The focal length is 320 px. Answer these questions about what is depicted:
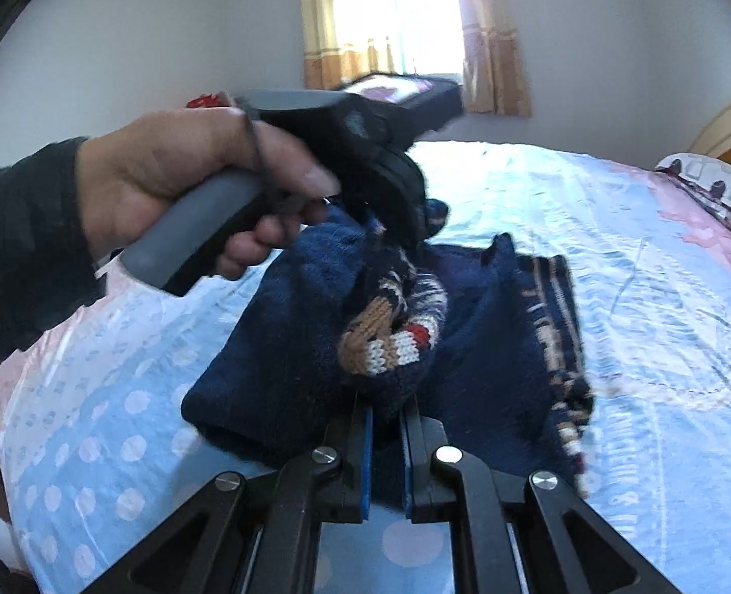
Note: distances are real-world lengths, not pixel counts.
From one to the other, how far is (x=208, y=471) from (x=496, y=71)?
2.09 meters

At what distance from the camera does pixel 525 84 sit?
1.39 metres

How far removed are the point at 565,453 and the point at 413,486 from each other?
0.12m

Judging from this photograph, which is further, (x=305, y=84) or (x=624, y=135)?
(x=305, y=84)

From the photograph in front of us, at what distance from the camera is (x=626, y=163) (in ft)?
4.42

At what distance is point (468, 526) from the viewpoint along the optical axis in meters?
0.05

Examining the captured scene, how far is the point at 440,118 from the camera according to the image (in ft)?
0.52

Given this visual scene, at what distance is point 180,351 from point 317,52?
92.72 inches

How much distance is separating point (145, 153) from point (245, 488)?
13.2 cm

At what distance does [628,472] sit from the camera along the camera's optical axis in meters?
0.12

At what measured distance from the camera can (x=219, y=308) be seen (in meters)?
0.33

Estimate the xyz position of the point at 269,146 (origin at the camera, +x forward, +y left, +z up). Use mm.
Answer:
(116, 40, 62)

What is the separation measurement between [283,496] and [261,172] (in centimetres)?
12.0

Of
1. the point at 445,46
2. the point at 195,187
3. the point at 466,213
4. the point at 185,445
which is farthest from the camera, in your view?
the point at 445,46

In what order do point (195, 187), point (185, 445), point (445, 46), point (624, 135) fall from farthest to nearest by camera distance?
point (445, 46) → point (624, 135) → point (185, 445) → point (195, 187)

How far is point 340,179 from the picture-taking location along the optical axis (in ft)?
0.44

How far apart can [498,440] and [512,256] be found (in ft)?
0.59

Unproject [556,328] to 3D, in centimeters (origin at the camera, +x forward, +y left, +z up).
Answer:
(21.3, -14.9, -2.3)

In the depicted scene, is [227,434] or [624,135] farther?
[624,135]

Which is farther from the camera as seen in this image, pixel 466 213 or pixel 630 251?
pixel 466 213

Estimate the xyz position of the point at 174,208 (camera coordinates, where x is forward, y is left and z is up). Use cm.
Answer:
(11.8, 8.5, 4.0)

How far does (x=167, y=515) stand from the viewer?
13.6 centimetres

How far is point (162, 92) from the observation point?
164.1cm
